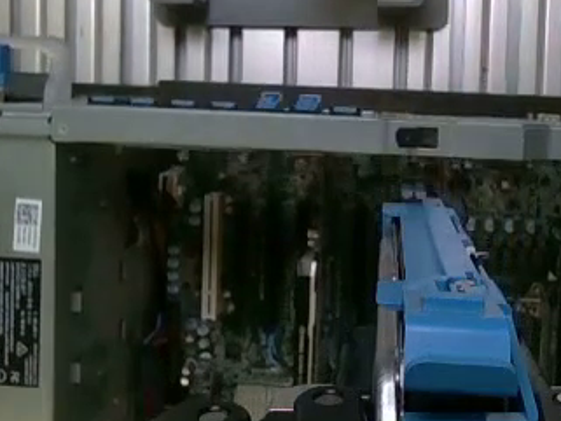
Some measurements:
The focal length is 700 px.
Distance of pixel (14, 173) from the lens in cm?
~34.9 centimeters.

Estimate how far from the lens the blue bracket at (448, 365) is. (in cm)
~10.9 centimeters.

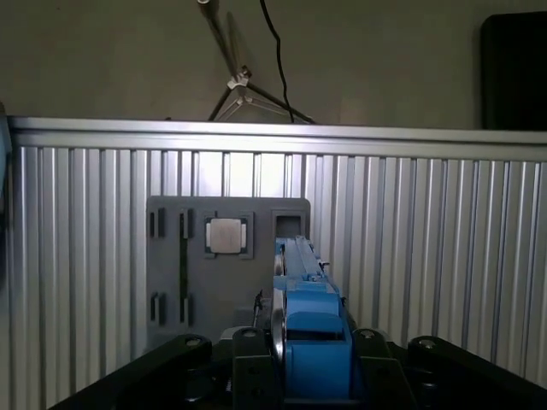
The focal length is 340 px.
Distance of the disk at (303, 312) from the lens in cm?
~12.0 centimeters.

Estimate how far from the lens pixel (97, 104) is. (in cm)
~123.4 centimeters.

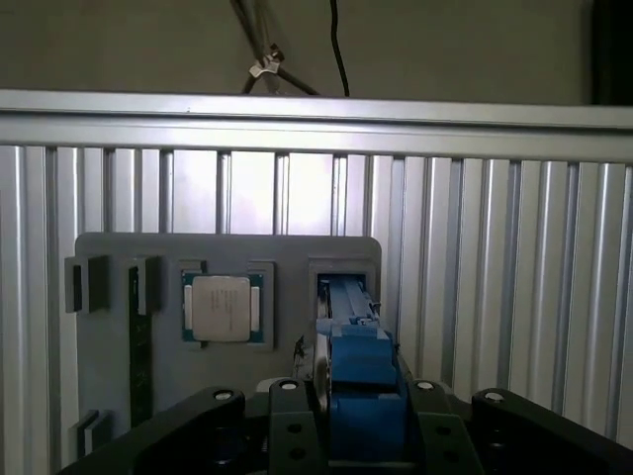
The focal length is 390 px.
Distance of the bracket at (361, 361) from the lens in cm?
~11.7 centimeters.

Estimate how far from the lens pixel (612, 148) is. (in cm)
~26.7 centimeters.

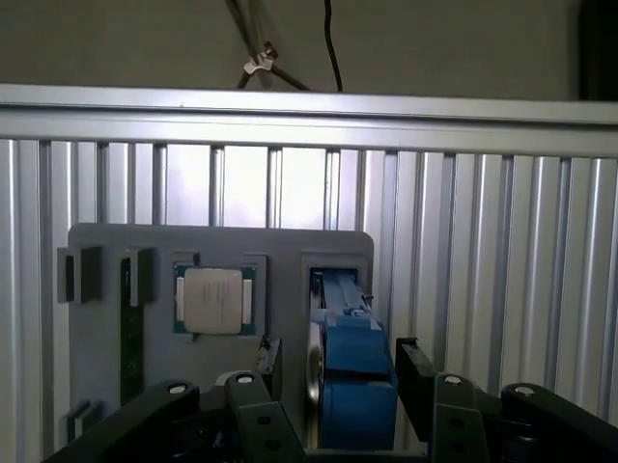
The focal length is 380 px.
Distance of pixel (361, 25) from the lens in cm?
~104.8 centimeters.

Estimate how far from the lens the fixture plate at (280, 241) is. (in cm)
~25.4 centimeters.

